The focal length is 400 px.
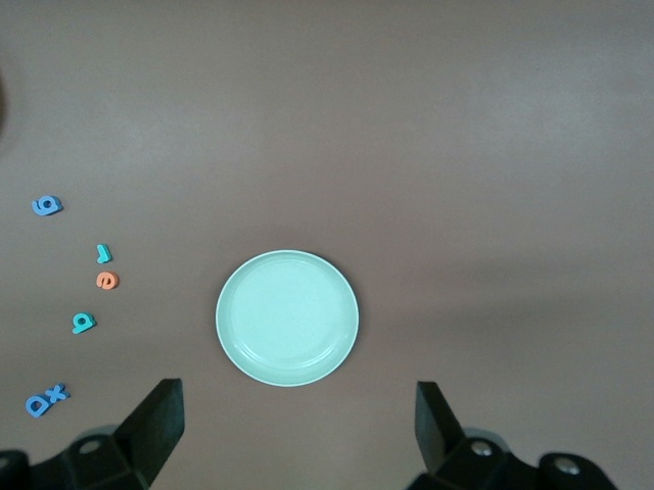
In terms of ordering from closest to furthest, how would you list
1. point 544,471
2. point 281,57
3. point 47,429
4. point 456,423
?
point 544,471
point 456,423
point 281,57
point 47,429

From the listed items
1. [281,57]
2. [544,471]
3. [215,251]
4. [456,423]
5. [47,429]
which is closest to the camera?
[544,471]

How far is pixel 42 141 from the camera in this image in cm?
53.4

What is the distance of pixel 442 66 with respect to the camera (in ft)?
1.728

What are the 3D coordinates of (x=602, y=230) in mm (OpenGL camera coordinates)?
(392, 24, -563)

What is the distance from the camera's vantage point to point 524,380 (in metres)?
0.595

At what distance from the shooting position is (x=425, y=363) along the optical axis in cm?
59.0

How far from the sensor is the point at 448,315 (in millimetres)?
579

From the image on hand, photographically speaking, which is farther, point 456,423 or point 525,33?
point 525,33

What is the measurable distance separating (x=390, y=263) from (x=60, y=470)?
0.494m

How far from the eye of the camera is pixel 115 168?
1.774 ft

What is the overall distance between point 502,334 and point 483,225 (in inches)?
6.58

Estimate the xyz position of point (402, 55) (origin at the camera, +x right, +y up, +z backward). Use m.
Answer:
(0.097, 0.255, -0.524)

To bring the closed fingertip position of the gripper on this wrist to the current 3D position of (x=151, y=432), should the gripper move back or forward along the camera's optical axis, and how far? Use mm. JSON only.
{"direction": "back", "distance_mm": 42}

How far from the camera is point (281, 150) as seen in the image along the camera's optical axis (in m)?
0.540

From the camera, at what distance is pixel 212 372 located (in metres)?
0.588

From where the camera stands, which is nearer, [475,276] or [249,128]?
[249,128]

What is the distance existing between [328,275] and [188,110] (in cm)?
29.3

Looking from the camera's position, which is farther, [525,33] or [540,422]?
[540,422]

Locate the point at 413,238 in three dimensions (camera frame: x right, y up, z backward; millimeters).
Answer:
(119, 12, -561)

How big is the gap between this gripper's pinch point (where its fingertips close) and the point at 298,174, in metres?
0.415

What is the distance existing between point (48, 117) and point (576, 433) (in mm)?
898

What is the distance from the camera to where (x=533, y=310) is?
1.901 feet

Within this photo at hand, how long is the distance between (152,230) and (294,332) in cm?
24.8

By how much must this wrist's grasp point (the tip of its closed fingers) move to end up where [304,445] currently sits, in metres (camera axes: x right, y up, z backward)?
(-0.029, -0.248, -0.444)

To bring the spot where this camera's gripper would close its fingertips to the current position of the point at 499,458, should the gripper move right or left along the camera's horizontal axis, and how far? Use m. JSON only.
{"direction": "right", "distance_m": 0.054}

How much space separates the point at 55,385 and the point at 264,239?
38.8 cm
